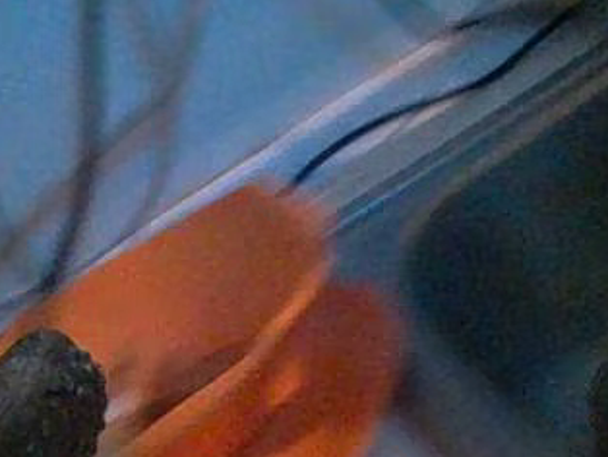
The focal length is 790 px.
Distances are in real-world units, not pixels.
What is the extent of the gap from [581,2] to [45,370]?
459mm

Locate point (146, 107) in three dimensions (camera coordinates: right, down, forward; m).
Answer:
(-0.091, -0.068, 0.455)

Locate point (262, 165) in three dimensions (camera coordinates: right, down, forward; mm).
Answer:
(-26, -38, 495)

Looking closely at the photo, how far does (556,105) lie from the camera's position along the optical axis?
0.456 meters

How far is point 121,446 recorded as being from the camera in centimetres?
23.6

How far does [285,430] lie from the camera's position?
1.005 feet

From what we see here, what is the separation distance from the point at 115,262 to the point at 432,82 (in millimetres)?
235

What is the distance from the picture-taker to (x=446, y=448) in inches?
10.61

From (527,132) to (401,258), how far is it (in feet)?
0.372

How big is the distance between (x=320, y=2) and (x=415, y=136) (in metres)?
0.098

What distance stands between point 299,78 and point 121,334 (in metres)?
0.197

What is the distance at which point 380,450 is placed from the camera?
0.282 meters

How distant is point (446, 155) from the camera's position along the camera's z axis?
0.462 metres

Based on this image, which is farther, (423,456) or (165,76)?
(165,76)

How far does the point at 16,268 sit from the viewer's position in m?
0.454

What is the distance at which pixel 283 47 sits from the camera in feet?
1.555

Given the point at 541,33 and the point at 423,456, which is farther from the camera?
the point at 541,33

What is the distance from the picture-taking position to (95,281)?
39.2cm

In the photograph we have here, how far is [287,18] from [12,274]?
220 millimetres

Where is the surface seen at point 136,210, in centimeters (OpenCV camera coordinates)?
(-10.2, -1.1, 47.7)
